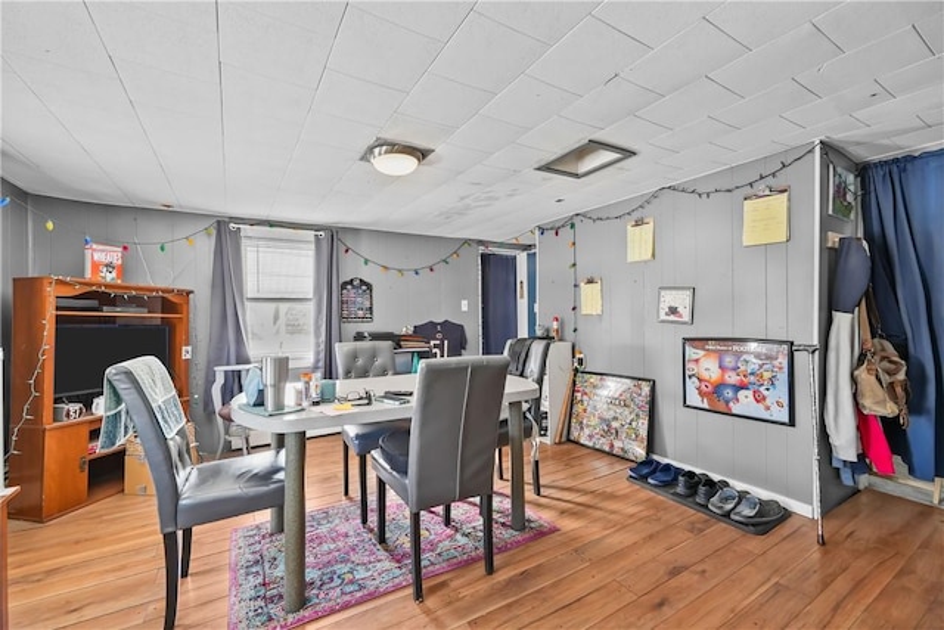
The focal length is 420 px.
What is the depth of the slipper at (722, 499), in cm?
259.6
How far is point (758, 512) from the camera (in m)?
2.485
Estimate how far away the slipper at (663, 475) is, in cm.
298.8
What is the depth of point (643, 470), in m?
3.125
